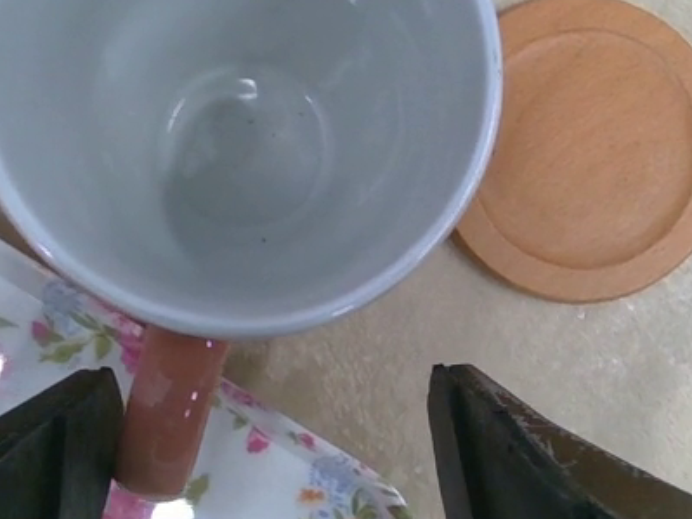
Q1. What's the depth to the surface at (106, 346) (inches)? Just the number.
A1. 8.1

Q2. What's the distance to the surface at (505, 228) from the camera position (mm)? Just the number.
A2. 216

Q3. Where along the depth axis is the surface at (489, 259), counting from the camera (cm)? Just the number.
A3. 21.4

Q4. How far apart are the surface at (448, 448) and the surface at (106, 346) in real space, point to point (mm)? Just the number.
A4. 108

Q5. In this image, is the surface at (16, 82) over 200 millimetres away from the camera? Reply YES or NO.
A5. NO

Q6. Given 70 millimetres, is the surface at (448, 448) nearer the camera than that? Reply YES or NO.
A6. NO

